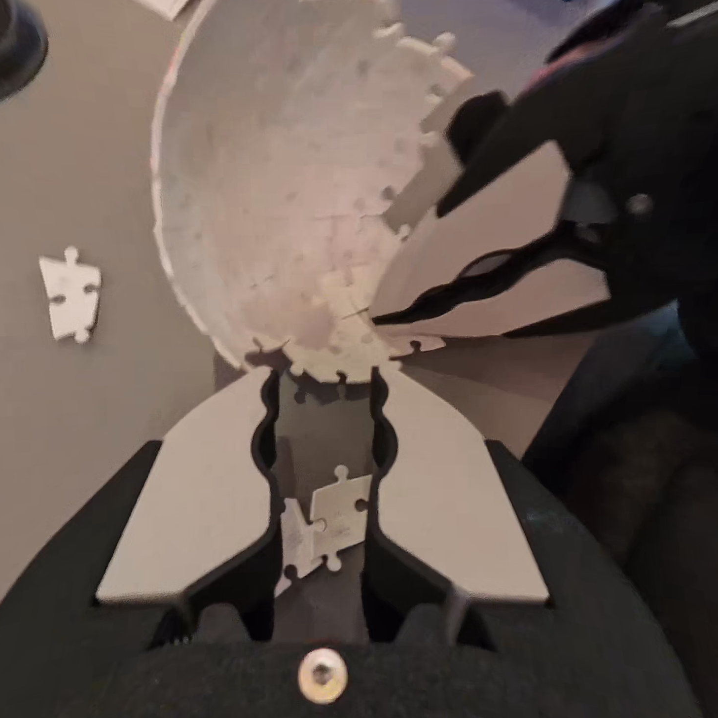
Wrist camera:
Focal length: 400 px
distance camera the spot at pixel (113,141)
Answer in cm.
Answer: That's 21.1 cm.
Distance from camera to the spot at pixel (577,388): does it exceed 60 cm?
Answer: no
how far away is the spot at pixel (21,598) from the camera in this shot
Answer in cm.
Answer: Roughly 5.3 cm.
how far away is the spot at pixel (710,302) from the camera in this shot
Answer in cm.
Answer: Somewhere near 24.5 cm.
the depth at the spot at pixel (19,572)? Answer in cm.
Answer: Looks like 13.2 cm.
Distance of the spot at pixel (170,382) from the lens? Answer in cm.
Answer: It's about 17.1 cm away.
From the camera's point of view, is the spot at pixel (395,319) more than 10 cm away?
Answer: yes
